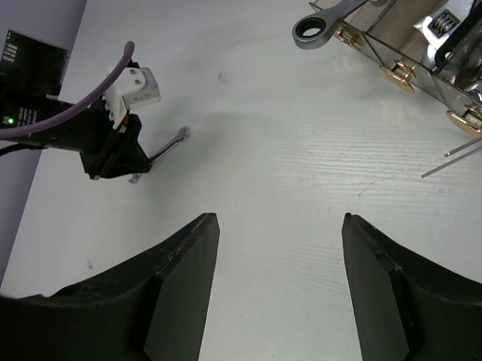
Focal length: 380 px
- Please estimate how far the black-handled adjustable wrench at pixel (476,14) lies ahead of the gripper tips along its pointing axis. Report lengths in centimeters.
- 22.9 cm
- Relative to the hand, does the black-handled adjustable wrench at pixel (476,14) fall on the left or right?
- Right
